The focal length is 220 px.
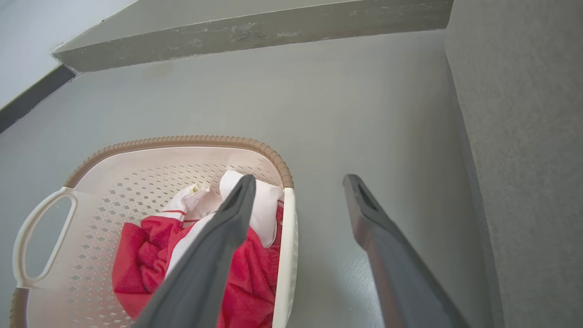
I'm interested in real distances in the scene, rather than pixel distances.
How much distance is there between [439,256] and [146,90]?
0.673 meters

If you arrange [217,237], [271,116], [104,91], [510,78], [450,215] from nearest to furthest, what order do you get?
1. [217,237]
2. [510,78]
3. [450,215]
4. [271,116]
5. [104,91]

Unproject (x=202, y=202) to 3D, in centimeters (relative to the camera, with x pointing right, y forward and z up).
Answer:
(-12.8, 31.6, -5.8)

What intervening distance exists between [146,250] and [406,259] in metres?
0.330

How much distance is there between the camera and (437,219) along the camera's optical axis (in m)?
0.285

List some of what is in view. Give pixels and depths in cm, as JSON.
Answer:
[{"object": "low grey ledge", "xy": [255, 32], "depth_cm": 49.7}, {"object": "basket", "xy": [150, 157], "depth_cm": 28.0}]

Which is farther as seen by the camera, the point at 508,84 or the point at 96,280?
the point at 96,280

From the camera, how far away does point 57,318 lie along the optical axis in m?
0.221

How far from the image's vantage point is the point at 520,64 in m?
0.150

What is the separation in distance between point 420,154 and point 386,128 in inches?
2.63

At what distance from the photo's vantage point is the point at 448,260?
0.856 ft

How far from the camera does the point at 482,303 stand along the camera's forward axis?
0.234 metres

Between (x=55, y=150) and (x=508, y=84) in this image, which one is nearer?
(x=508, y=84)

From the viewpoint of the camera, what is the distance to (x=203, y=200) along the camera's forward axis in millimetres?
317

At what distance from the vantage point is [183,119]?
0.470 m

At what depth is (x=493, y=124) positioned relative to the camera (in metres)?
0.178

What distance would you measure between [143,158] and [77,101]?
0.532 m

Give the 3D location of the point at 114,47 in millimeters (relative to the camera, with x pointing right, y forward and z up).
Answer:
(-466, 561, 298)
